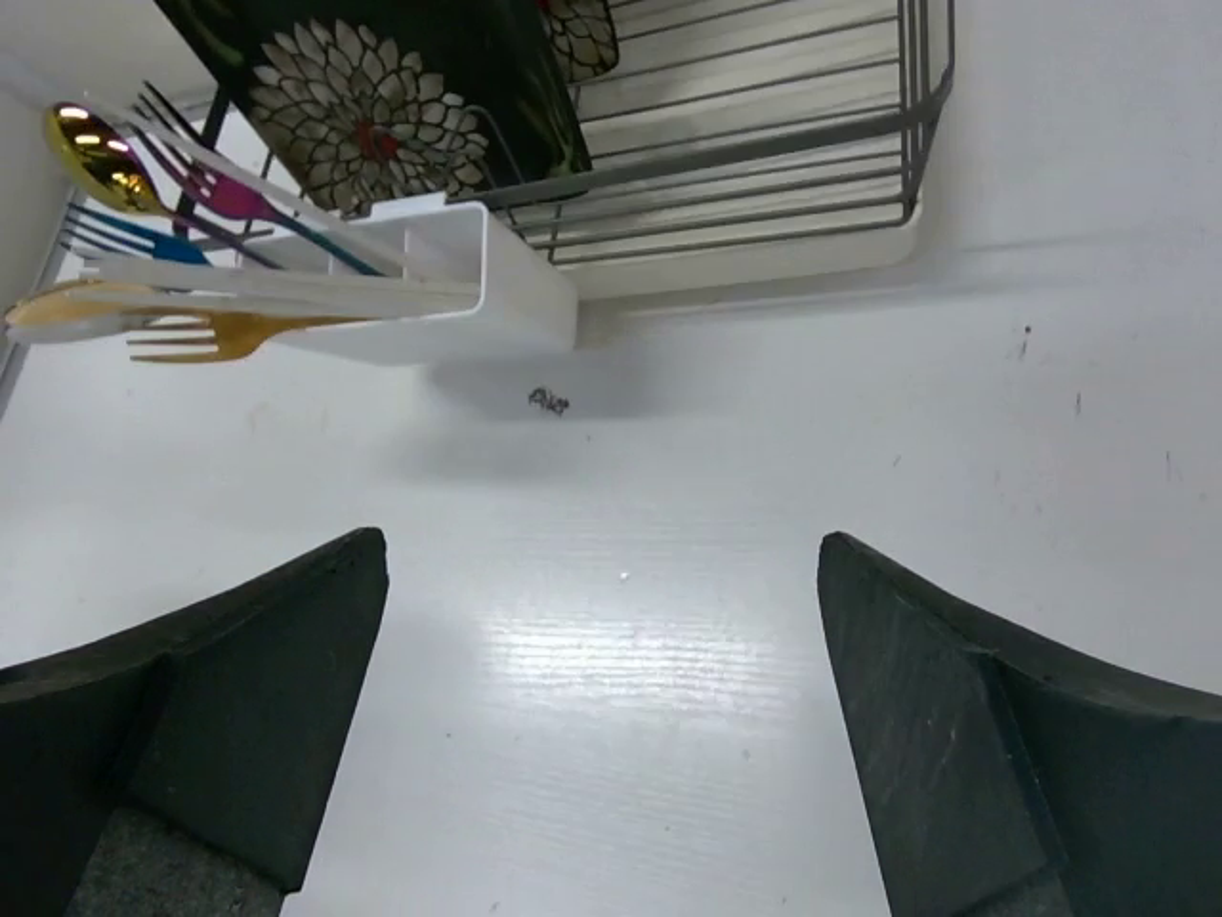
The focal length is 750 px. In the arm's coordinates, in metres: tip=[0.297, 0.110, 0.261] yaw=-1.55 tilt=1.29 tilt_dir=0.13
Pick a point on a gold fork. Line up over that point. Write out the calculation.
Gold fork: pixel (218, 335)
Where the gripper would land: (809, 675)
Gap right in the picture ≈ -0.221 m
Gap up in the picture ≈ 0.139 m
Picture right, in the arm's axes = (cos(yaw), sin(yaw)) = (cos(-1.55), sin(-1.55)) = (0.021, -1.000)
Picture up, in the arm's axes = (-sin(yaw), cos(yaw)) = (1.000, 0.021)
Move = gap right × picture right + gap up × picture up = -0.221 × (0.021, -1.000) + 0.139 × (1.000, 0.021) = (0.134, 0.224) m
Target = tip + move = (0.297, 0.110) + (0.134, 0.224) = (0.431, 0.334) m
Distance to move = √(0.134² + 0.224²) = 0.261 m
Already lined up (within 0.02 m)? 0.261 ≥ 0.02, so no
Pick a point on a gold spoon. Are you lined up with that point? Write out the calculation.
Gold spoon: pixel (100, 161)
Where the gripper would land: (809, 675)
Gap right in the picture ≈ -0.265 m
Gap up in the picture ≈ 0.215 m
Picture right, in the arm's axes = (cos(yaw), sin(yaw)) = (cos(-1.55), sin(-1.55)) = (0.021, -1.000)
Picture up, in the arm's axes = (-sin(yaw), cos(yaw)) = (1.000, 0.021)
Move = gap right × picture right + gap up × picture up = -0.265 × (0.021, -1.000) + 0.215 × (1.000, 0.021) = (0.209, 0.270) m
Target = tip + move = (0.297, 0.110) + (0.209, 0.270) = (0.506, 0.380) m
Distance to move = √(0.209² + 0.270²) = 0.341 m
Lined up (within 0.02 m)? 0.341 ≥ 0.02, so no
